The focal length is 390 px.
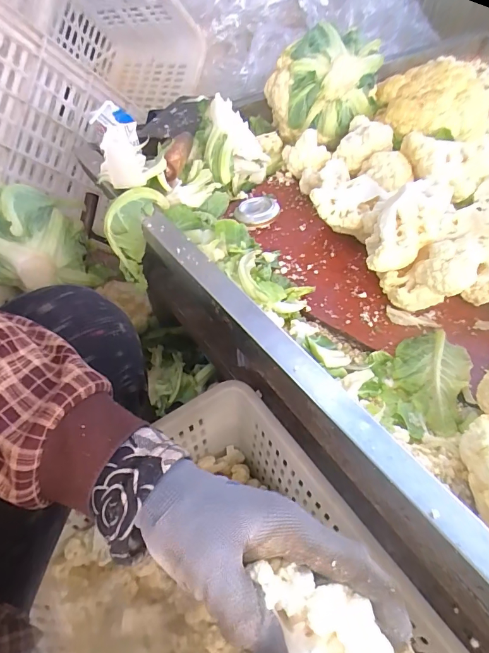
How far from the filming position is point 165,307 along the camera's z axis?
0.711 m

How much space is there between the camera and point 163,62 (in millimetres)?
882

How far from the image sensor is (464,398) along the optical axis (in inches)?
15.01

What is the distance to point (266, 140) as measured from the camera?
630 millimetres

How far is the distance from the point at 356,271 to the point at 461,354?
15.1 cm

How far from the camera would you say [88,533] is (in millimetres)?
546

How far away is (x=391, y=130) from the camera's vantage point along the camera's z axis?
567 mm

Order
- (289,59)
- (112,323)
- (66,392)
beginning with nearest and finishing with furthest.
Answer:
(66,392), (112,323), (289,59)

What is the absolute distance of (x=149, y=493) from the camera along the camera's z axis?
220 millimetres

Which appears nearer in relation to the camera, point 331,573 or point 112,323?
point 331,573

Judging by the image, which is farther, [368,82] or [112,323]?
[368,82]

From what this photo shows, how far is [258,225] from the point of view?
0.534m

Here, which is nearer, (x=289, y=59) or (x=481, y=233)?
(x=481, y=233)

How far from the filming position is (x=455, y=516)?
26.6 centimetres

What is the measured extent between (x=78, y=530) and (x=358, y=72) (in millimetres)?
769

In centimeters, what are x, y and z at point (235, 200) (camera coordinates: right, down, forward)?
(-1.4, -18.8, 58.7)

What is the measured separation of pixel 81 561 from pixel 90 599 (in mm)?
50

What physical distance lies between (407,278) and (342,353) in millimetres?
108

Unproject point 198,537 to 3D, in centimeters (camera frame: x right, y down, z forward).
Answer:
(-2.3, 10.5, 19.7)

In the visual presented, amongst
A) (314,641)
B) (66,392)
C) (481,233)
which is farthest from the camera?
(481,233)

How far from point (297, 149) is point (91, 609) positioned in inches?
27.77

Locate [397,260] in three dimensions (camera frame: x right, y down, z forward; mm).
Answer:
(163, -70, 417)

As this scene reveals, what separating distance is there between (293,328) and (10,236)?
1.315 feet
